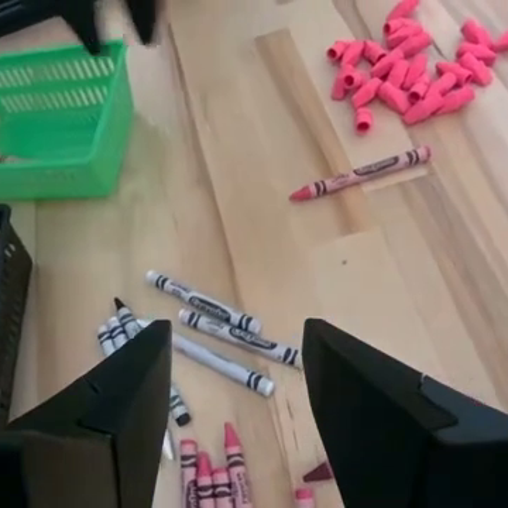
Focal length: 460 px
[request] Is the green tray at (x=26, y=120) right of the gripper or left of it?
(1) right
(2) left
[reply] (2) left
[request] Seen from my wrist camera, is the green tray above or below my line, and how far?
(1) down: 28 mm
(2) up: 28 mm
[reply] (2) up: 28 mm
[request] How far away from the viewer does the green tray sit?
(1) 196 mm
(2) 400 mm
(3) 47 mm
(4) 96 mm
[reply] (2) 400 mm
